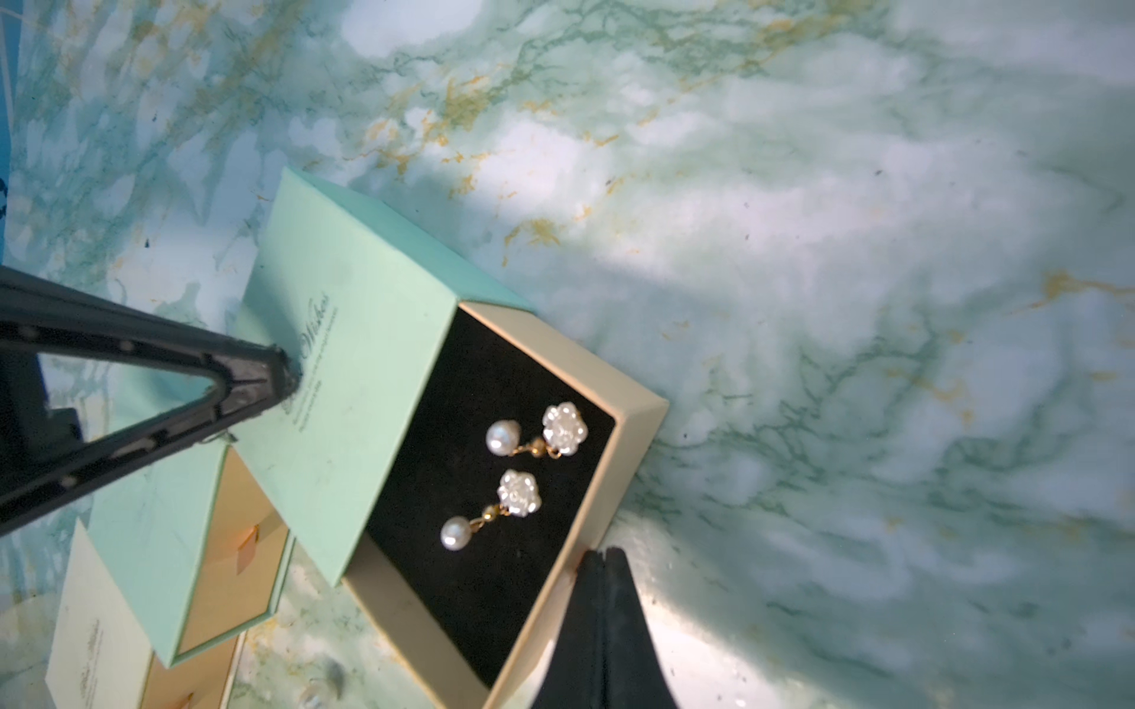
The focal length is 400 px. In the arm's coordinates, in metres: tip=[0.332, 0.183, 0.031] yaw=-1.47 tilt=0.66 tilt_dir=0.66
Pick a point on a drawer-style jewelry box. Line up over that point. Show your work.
Drawer-style jewelry box: at (343, 345)
Going straight down, the gripper lands at: (619, 541)
Gap right in the picture ≈ -0.074 m
Gap up in the picture ≈ 0.053 m
Picture right, in the arm's axes = (cos(yaw), sin(yaw)) = (cos(-1.47), sin(-1.47)) = (0.101, -0.995)
Picture up, in the arm's axes = (-sin(yaw), cos(yaw)) = (0.995, 0.101)
Move = gap right × picture right + gap up × picture up = -0.074 × (0.101, -0.995) + 0.053 × (0.995, 0.101) = (0.045, 0.079) m
Target = tip + move = (0.332, 0.183) + (0.045, 0.079) = (0.377, 0.262) m
Distance to move = √(0.045² + 0.079²) = 0.091 m
Already lined up (within 0.02 m)? 0.091 ≥ 0.02, so no
